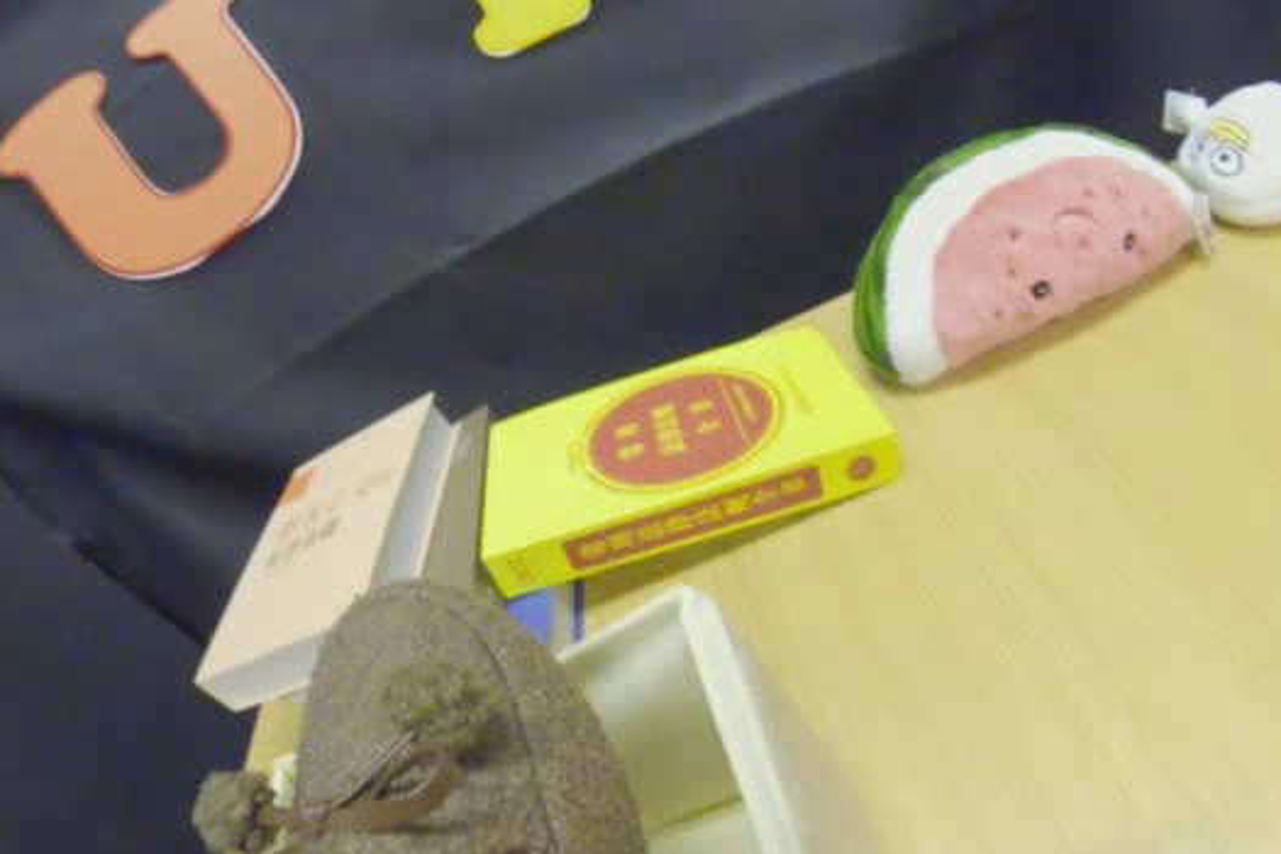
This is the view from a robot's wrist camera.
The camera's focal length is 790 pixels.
the yellow box near [730, 437] camera distance (millimetres) = 507
the yellow box near [730, 437] length (millimetres) = 274
3D distance between the yellow box near [730, 437] and the watermelon plush near [1045, 213] (millimetres) = 291
